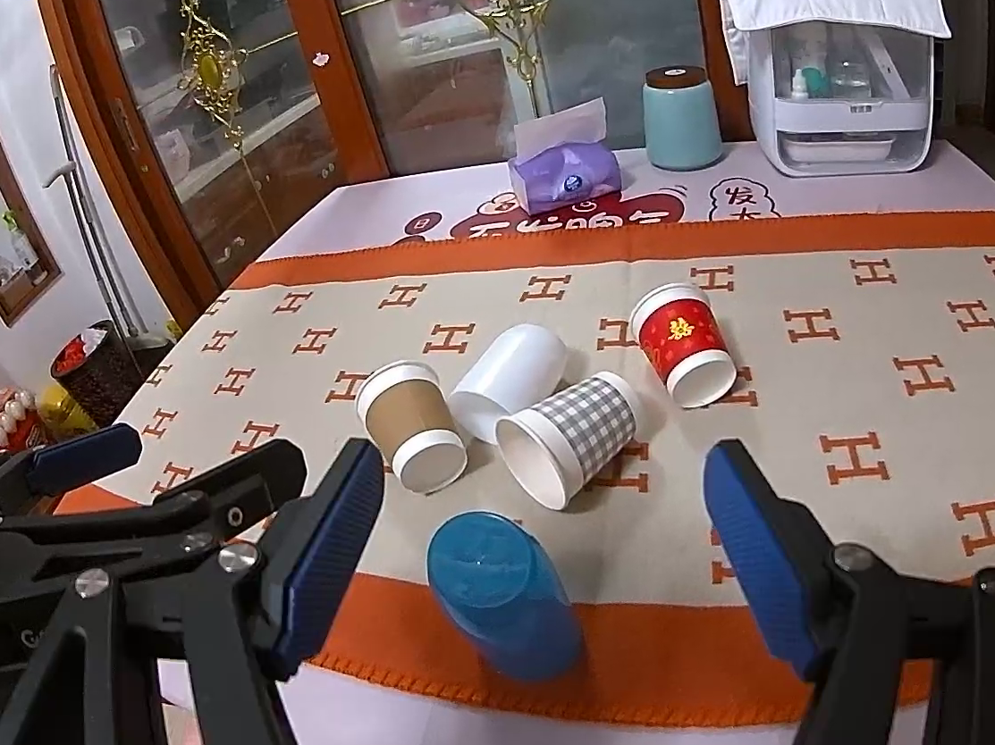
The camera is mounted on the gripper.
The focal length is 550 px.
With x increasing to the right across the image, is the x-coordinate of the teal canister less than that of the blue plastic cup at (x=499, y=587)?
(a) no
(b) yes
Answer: a
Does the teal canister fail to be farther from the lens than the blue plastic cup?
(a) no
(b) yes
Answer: a
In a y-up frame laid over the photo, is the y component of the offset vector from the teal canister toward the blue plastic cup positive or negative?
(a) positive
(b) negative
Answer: b
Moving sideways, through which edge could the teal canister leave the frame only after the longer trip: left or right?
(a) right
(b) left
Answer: b
